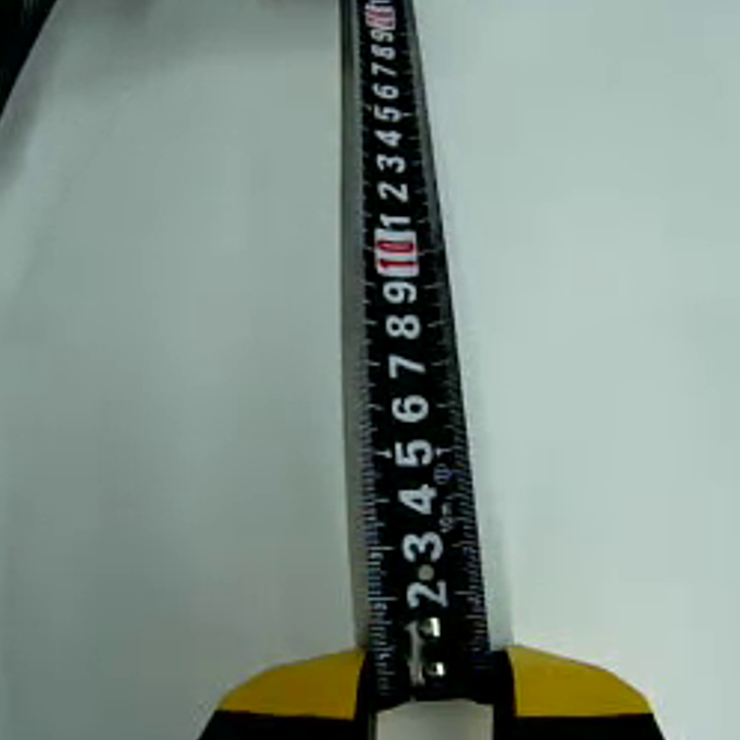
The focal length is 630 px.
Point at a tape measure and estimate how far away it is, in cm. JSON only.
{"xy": [417, 551], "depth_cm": 11.4}
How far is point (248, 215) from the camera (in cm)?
17.4
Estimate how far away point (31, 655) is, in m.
0.123
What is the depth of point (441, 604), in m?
0.110
